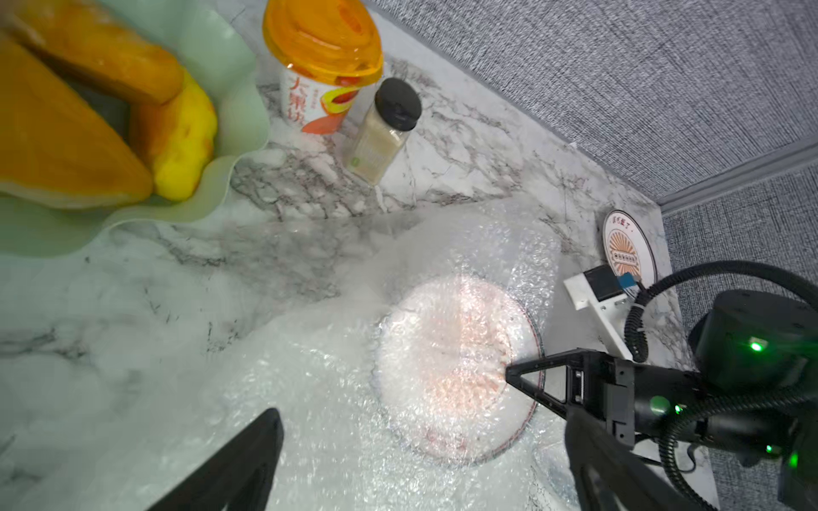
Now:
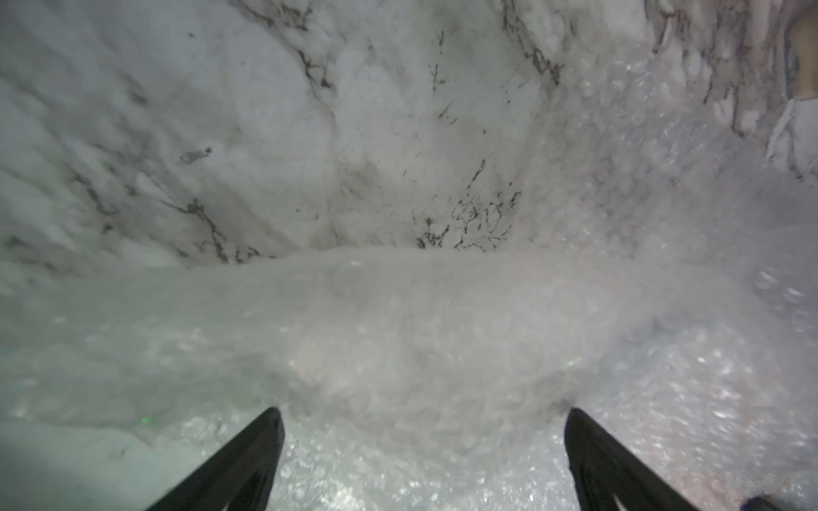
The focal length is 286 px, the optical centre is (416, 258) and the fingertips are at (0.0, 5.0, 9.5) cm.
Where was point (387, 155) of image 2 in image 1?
[146, 360]
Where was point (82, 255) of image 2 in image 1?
out of view
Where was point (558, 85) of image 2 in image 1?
[231, 263]
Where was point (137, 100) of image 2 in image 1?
out of view
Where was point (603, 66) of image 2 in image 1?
[253, 241]
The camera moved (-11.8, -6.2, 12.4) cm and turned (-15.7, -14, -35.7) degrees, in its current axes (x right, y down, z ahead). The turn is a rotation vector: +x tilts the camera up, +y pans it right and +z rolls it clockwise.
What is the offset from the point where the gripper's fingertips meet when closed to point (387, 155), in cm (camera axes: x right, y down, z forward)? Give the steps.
Same point in image 1: (146, 360)
Lens distortion: small
Without the rotation = (146, 360) rotated by (15.7, 14, 35.7) degrees = (264, 145)
Parallax in x = 264 - 387 = -123 px
Pixels from centre = 264 - 416 = -152 px
Depth = (focal length × move right - pixels from centre × move ahead) / parallax = (286 × (-11.8) - (-152) × 12.4) / (-123) = (-3374.8 - (-1884.8)) / (-123) = -1490 / (-123) = 12.1 cm
Right of the camera ≈ -1.2 cm
Down from the camera ≈ -4.1 cm
Offset = (right, down, depth) - fingertips = (-1.2, -4.1, 12.1) - (0.0, 5.0, 9.5) = (-1.2, -9.1, 2.6) cm
Between the fingers? no
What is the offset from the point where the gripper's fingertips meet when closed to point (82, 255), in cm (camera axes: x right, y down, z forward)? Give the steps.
Same point in image 1: out of view, so can't triangulate
Depth by eye ≈ 10.3 cm
Right of the camera = (x - centre x) × depth / focal length = (82 - 416) × 10.3 / 286 = -12.0 cm
Down from the camera = (y - centre y) × depth / focal length = (255 - 258) × 10.3 / 286 = -0.1 cm
Offset = (right, down, depth) - fingertips = (-12.0, -0.1, 10.3) - (0.0, 5.0, 9.5) = (-12.0, -5.1, 0.8) cm
Between the fingers? no
